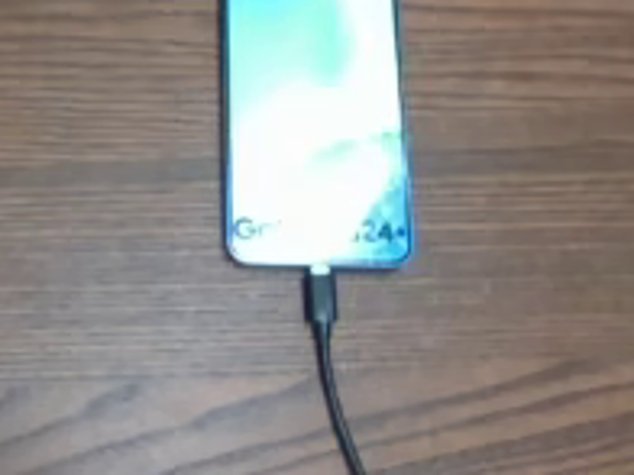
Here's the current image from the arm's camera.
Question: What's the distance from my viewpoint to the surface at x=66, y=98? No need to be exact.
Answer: Its depth is about 43 centimetres.

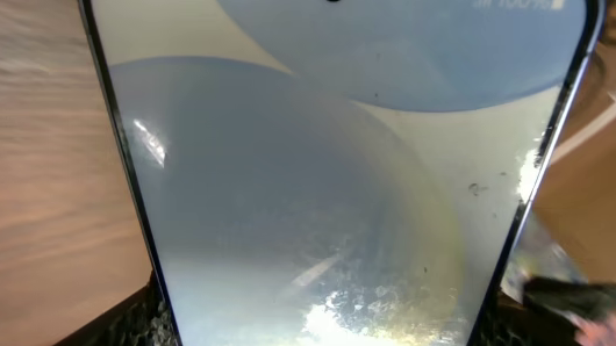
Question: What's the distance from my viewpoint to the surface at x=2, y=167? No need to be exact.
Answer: Its depth is about 14 centimetres.

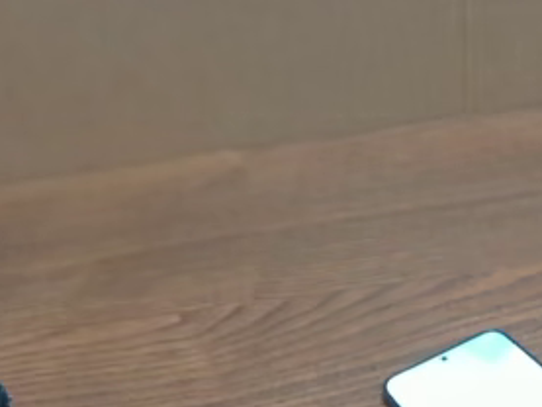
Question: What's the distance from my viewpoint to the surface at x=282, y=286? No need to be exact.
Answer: Its depth is about 42 centimetres.

